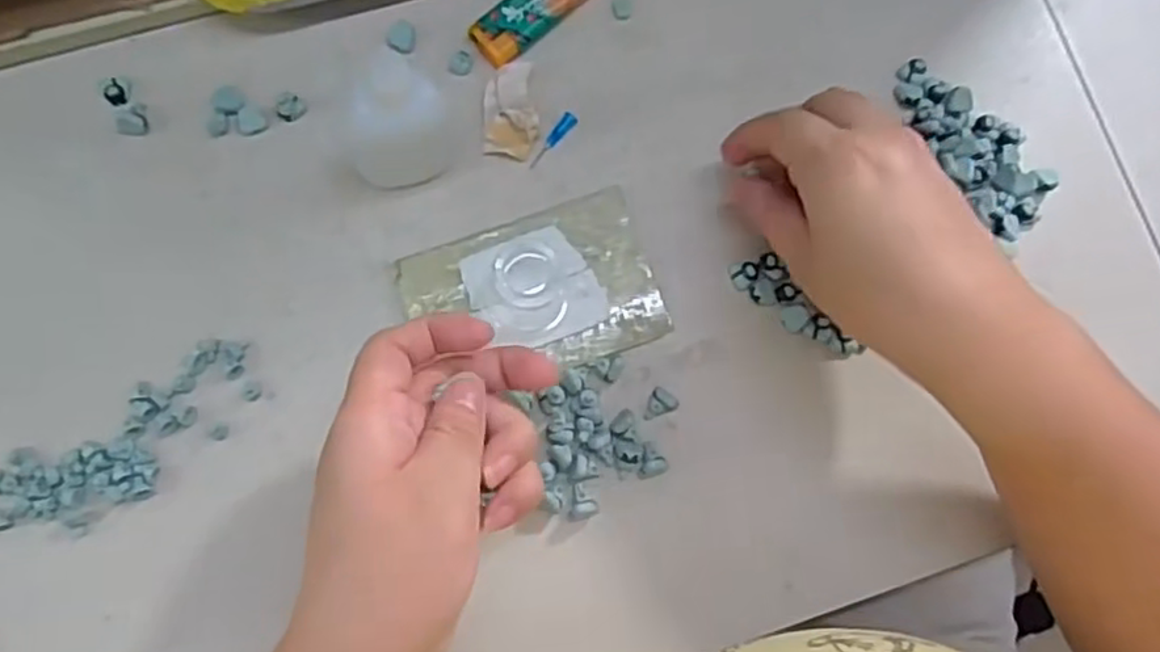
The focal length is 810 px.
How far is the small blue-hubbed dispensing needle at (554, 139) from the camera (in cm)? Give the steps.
Edge pixels: (575, 114), (535, 160)
Actual size ≈ 2.7 cm
Apparent size = √((575 - 535)² + (160 - 114)²) = 61 px
Depth = focal length × actual size / apparent size = 810 × 2.7 / 61 = 35.9 cm
